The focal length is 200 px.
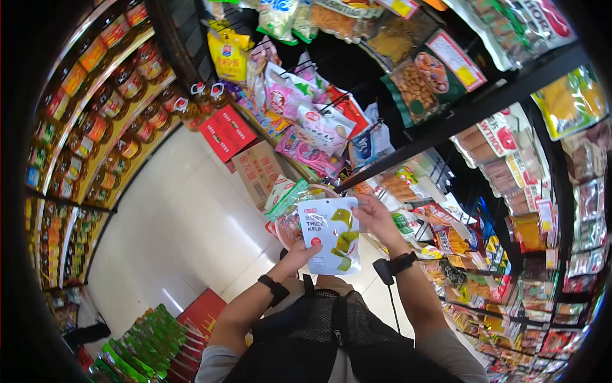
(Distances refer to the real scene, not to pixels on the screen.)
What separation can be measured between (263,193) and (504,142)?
1102 millimetres

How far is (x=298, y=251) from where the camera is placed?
515 mm

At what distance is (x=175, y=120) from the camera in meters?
1.132

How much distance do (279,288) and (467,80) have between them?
0.593m

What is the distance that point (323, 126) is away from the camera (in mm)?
744

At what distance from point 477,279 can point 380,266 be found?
0.749m

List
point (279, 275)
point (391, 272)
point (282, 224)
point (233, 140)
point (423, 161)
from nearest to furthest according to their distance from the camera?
point (391, 272) → point (279, 275) → point (423, 161) → point (282, 224) → point (233, 140)

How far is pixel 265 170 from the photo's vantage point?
1106 mm

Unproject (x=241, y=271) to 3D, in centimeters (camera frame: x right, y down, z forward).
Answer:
(-57.6, 56.2, 124.0)

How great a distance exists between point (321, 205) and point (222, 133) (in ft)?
3.240

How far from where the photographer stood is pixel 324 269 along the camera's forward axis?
54.7 cm

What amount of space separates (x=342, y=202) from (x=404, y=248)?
0.645ft

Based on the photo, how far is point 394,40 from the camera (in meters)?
0.391

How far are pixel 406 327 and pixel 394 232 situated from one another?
25.1 cm

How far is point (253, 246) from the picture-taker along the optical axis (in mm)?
1265

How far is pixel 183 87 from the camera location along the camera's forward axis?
1.135m

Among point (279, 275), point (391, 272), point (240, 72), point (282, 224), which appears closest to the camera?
point (391, 272)

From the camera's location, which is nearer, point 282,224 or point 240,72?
point 282,224

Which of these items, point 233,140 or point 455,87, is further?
point 233,140

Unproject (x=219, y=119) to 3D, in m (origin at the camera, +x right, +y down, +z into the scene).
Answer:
(-0.688, -0.496, 1.131)

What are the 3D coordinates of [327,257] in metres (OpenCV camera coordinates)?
(0.016, 0.181, 0.535)

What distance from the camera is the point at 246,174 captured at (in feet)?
3.515

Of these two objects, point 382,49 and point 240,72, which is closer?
point 382,49
